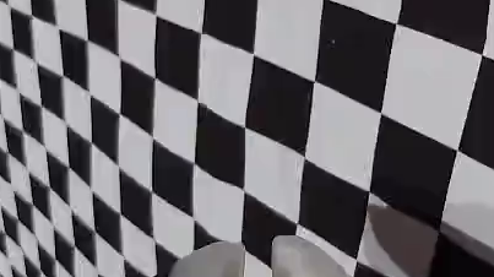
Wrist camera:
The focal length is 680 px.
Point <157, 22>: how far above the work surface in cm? 0.0
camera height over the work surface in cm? 11.6
